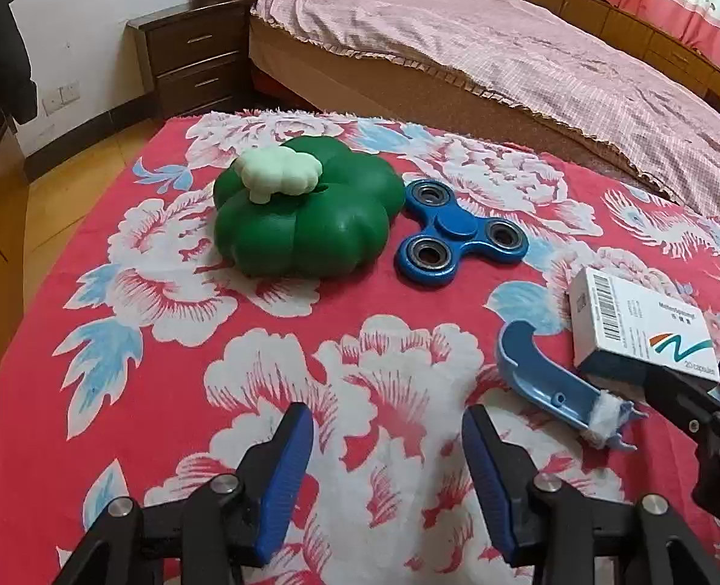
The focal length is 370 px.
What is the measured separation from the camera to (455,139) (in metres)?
0.254

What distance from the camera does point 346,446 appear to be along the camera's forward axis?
12.1 cm

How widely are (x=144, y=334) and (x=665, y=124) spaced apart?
3.373 ft

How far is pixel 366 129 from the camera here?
252mm

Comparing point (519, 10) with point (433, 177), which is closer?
point (433, 177)

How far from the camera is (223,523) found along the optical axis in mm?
64

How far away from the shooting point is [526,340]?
12.3 centimetres

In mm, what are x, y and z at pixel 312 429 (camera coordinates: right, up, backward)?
(-17, -46, -119)

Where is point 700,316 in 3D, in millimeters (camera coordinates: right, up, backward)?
(185, -10, -140)

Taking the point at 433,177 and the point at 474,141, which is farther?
the point at 474,141

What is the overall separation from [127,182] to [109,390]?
153mm

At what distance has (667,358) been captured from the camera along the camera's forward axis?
12.4 cm

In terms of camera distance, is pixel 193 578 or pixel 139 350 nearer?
pixel 193 578

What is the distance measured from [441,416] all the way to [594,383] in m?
0.074

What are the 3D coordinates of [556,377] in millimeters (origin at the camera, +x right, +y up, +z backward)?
(75, -32, -127)

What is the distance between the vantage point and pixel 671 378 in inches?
4.47

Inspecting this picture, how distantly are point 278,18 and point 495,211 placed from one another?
1.223 metres

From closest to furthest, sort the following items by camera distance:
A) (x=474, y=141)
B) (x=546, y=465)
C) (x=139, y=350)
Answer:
(x=546, y=465) → (x=139, y=350) → (x=474, y=141)

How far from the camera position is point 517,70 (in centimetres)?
62.7

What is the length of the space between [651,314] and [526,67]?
2.364 ft

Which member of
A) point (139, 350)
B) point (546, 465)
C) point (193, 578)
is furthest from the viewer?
point (139, 350)

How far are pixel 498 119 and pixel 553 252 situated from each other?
56.6cm

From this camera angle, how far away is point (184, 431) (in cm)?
11.9
